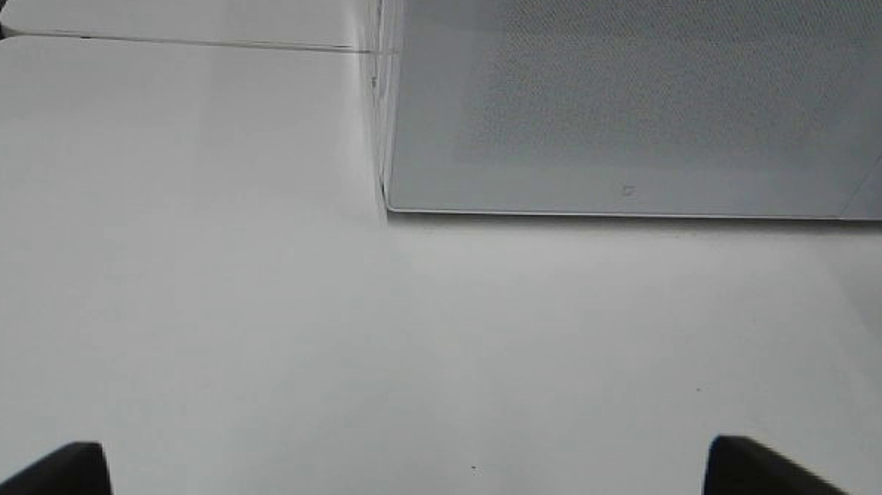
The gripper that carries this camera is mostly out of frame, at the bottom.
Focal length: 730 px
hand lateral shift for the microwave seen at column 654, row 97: 16.3 centimeters to the right
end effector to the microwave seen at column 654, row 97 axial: 38.4 centimeters
